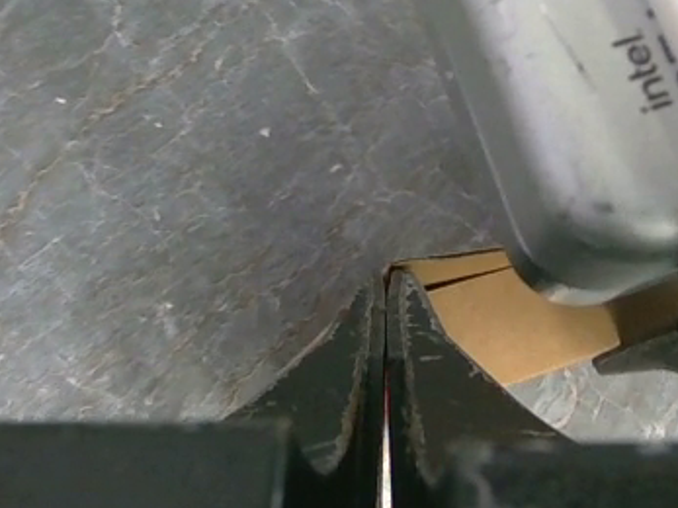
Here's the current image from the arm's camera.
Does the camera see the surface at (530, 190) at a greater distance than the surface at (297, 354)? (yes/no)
no
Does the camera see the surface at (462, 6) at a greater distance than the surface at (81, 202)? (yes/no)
no
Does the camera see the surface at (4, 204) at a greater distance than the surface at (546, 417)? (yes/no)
no
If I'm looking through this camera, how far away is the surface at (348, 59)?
Approximately 26.6 cm.
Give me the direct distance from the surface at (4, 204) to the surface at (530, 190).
Looks like 20.6 cm.
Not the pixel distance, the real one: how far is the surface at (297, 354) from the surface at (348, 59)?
Roughly 10.3 cm.
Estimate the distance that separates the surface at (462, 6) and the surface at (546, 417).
It comes to 23.3 cm.
